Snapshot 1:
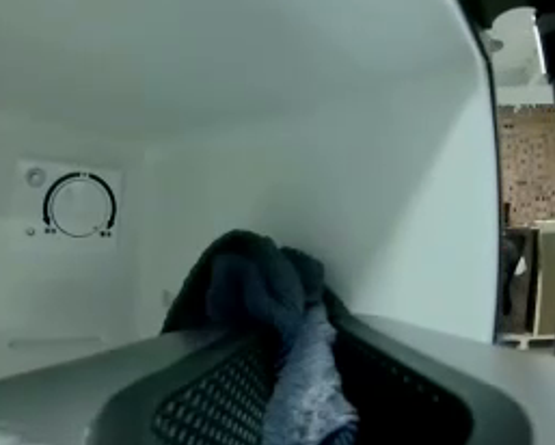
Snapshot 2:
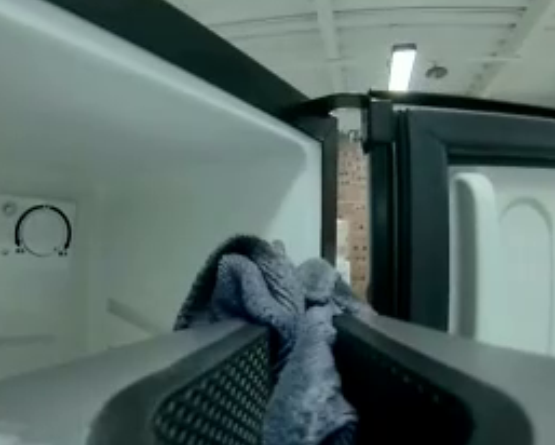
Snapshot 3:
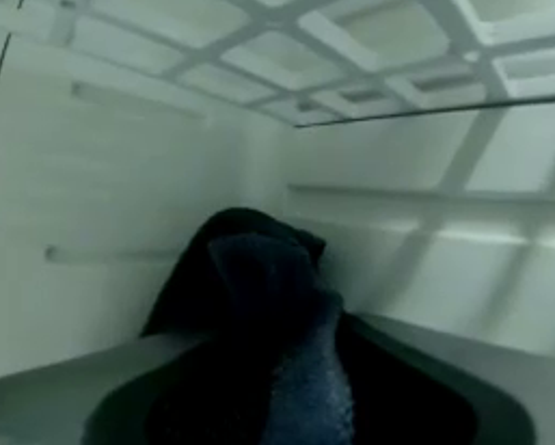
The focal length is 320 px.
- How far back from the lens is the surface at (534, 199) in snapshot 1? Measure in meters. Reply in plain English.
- The distance between the camera and the surface at (534, 199) in snapshot 1 comes out to 2.971 m.
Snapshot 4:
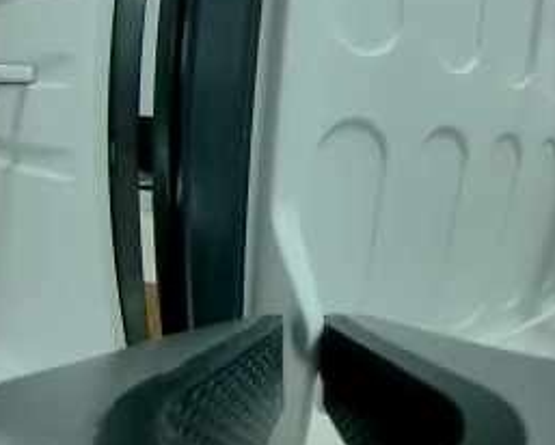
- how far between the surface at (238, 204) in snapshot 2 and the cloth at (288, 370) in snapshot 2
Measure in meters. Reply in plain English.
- Measured in 3D, the distance from the surface at (238, 204) in snapshot 2 to the cloth at (288, 370) in snapshot 2 is 0.100 m.
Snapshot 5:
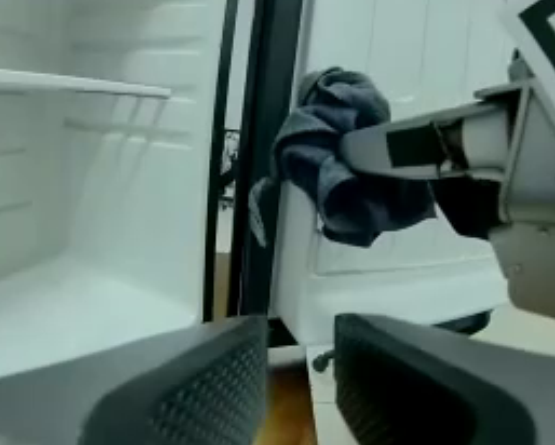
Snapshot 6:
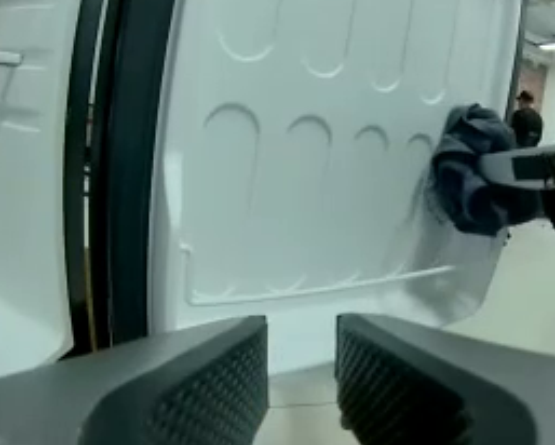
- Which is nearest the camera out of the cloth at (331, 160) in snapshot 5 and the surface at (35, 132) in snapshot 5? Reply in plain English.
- Of the surface at (35, 132) in snapshot 5 and the cloth at (331, 160) in snapshot 5, the one nearer the lens is the cloth at (331, 160) in snapshot 5.
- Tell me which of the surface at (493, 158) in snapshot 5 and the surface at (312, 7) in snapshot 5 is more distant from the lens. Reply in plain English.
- Seen from the camera, of the surface at (493, 158) in snapshot 5 and the surface at (312, 7) in snapshot 5 the further one is the surface at (312, 7) in snapshot 5.
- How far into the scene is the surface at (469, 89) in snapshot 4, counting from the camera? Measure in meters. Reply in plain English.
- The depth of the surface at (469, 89) in snapshot 4 is 0.156 m.
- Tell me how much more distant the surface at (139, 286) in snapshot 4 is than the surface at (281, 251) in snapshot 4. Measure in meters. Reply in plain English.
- The additional distance from the camera to the surface at (139, 286) in snapshot 4, beyond the surface at (281, 251) in snapshot 4, is 0.029 m.
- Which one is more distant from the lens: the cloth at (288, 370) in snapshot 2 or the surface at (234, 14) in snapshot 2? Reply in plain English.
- Between the cloth at (288, 370) in snapshot 2 and the surface at (234, 14) in snapshot 2, the more distant from the lens is the surface at (234, 14) in snapshot 2.
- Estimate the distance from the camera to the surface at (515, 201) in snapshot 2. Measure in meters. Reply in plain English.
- Seen from the camera, the surface at (515, 201) in snapshot 2 lies at a depth of 0.151 m.
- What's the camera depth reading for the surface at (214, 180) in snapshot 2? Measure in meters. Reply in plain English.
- The surface at (214, 180) in snapshot 2 is at a depth of 0.195 m.
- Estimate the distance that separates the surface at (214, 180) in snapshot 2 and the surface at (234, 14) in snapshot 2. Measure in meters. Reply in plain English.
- As the crow flies, the surface at (214, 180) in snapshot 2 to the surface at (234, 14) in snapshot 2 is 2.768 m.
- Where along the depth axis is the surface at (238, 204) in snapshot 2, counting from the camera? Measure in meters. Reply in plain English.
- Measured from the camera, the surface at (238, 204) in snapshot 2 is 0.185 m away.
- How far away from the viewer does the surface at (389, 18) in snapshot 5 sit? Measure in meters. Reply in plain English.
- Relative to the camera, the surface at (389, 18) in snapshot 5 sits at a depth of 0.247 m.
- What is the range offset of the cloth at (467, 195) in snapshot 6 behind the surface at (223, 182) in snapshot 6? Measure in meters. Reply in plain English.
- The cloth at (467, 195) in snapshot 6 is farther from the camera than the surface at (223, 182) in snapshot 6 by 0.041 m.
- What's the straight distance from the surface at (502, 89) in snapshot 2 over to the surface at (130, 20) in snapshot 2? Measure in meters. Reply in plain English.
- Measured point to point, the surface at (502, 89) in snapshot 2 and the surface at (130, 20) in snapshot 2 are 4.238 m apart.
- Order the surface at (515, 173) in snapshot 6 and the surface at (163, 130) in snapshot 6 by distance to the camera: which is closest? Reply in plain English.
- Between the surface at (163, 130) in snapshot 6 and the surface at (515, 173) in snapshot 6, the nearer to the camera turns out to be the surface at (163, 130) in snapshot 6.
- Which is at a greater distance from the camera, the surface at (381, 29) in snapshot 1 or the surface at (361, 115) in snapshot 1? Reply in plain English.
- Given the surface at (381, 29) in snapshot 1 and the surface at (361, 115) in snapshot 1, the farther one from the lens is the surface at (361, 115) in snapshot 1.
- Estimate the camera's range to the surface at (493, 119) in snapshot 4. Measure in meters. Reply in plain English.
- The camera is separated from the surface at (493, 119) in snapshot 4 by 0.170 m.
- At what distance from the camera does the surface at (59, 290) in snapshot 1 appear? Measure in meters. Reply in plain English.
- The surface at (59, 290) in snapshot 1 is at a depth of 0.184 m.
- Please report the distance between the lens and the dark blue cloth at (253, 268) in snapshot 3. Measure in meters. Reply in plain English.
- The camera sees the dark blue cloth at (253, 268) in snapshot 3 at a depth of 0.103 m.
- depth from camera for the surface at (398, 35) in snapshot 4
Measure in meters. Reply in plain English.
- The image puts the surface at (398, 35) in snapshot 4 at a depth of 0.131 m.
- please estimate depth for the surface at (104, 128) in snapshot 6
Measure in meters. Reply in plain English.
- From the lens, the surface at (104, 128) in snapshot 6 is about 0.176 m away.
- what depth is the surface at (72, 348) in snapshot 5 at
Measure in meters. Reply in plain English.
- The camera is separated from the surface at (72, 348) in snapshot 5 by 0.249 m.
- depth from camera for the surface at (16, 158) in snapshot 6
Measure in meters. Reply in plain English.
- The depth of the surface at (16, 158) in snapshot 6 is 0.192 m.
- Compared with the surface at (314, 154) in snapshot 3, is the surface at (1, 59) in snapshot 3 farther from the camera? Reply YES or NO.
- NO
